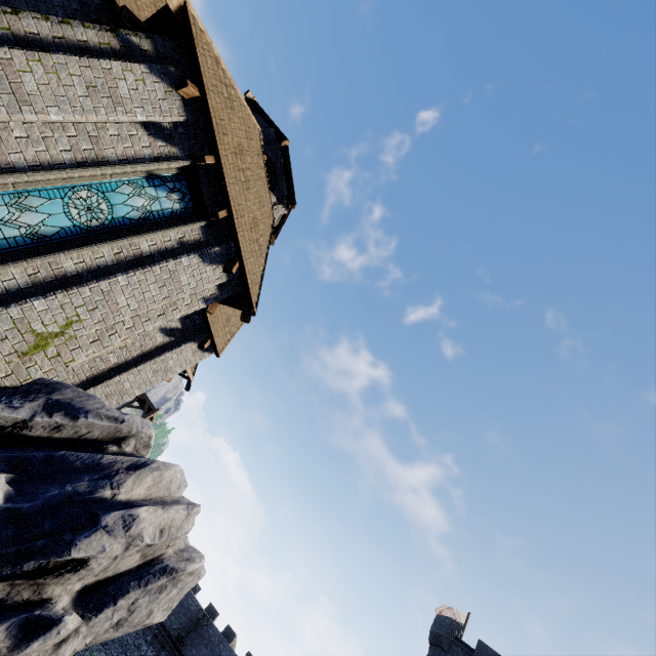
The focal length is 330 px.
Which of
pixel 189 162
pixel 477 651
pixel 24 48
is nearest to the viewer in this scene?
pixel 24 48

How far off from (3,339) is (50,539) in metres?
3.53

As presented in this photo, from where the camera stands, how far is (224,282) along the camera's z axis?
369 inches

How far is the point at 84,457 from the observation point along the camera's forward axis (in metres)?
6.53

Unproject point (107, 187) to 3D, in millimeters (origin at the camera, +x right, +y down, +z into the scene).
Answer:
(-4648, -2966, 6902)

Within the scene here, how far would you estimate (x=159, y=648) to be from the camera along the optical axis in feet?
84.3

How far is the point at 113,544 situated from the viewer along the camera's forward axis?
18.7 ft

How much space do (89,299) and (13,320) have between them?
3.99ft

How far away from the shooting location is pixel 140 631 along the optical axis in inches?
1010

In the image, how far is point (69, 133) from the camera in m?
6.12

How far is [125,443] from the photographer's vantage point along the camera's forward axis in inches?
289

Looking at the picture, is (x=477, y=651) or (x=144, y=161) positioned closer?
(x=144, y=161)

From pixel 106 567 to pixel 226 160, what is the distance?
29.4ft

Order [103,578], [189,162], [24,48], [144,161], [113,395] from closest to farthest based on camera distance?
[24,48]
[103,578]
[144,161]
[189,162]
[113,395]

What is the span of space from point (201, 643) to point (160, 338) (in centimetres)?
2874

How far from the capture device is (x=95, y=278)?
22.8ft

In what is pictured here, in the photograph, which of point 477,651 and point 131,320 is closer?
point 131,320

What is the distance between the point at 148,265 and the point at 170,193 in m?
1.89

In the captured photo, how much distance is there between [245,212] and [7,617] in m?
9.30

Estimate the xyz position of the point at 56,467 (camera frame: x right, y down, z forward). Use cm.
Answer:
(-510, 263, 617)

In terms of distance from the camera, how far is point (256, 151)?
34.7 ft

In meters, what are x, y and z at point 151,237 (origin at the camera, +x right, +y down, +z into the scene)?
(-4.10, -2.10, 7.60)

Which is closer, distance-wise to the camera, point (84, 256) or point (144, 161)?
point (84, 256)
